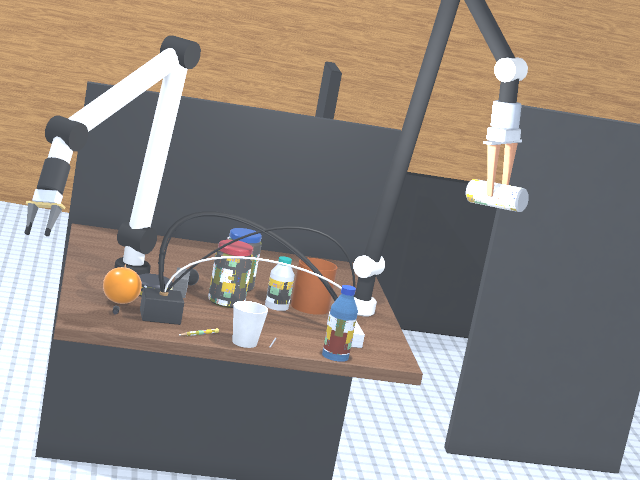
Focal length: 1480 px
**Question:** depth from camera for the jar located at <230, 274>
Measure in meters. Return JSON.
**Answer:** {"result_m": 3.32}

**Question:** Report the depth value at the bottle located at <341, 326>. Measure in meters. Return JSON.
**Answer:** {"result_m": 3.13}

**Question:** Let me know the depth of the surface at <345, 341>. Measure in meters. Return JSON.
**Answer:** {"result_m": 3.14}

**Question:** Estimate the real-world distance between the jar located at <230, 274> and the bottle located at <341, 326>. Measure in meters. Return JSON.
**Answer:** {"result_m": 0.33}

**Question:** Depth estimate for the mug located at <313, 288>, please. Measure in meters. Return JSON.
**Answer:** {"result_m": 3.40}

**Question:** Is it the surface at <395, 192> or the surface at <522, 360> that's closer to the camera? Return JSON.
**Answer:** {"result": "surface at <395, 192>"}

